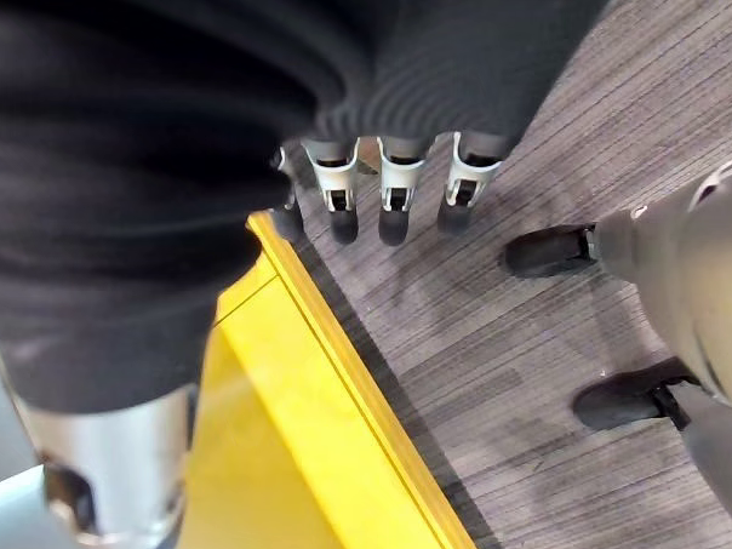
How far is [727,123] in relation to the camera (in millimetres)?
535

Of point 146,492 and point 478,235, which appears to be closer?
point 146,492

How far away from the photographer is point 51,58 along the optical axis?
0.04m

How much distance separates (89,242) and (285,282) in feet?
1.25

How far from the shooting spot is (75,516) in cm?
6.6

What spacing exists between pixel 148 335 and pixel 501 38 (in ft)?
0.26

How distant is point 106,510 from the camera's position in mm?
68

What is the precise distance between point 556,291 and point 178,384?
628 millimetres

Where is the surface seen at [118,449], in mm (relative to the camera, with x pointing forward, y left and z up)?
(64, 44, -31)

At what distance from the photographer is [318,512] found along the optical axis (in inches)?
17.80

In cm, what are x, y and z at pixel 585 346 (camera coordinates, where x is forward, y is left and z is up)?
(60.1, -33.3, -10.9)

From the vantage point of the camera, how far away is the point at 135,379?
62 millimetres

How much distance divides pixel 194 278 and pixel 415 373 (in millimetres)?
652

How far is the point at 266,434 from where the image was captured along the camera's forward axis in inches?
18.24

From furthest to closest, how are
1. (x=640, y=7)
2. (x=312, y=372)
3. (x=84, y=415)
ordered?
(x=640, y=7) → (x=312, y=372) → (x=84, y=415)

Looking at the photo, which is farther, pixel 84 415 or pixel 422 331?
pixel 422 331

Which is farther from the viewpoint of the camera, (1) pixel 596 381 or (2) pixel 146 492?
(1) pixel 596 381

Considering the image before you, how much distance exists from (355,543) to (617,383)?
1.385ft

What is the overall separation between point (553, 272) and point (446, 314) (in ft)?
0.56

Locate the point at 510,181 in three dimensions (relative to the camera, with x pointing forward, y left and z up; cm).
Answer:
(61.9, -22.5, 14.5)

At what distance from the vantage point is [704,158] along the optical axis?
54.5 centimetres

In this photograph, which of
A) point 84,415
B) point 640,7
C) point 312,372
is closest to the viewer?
point 84,415

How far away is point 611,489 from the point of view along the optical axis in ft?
1.95
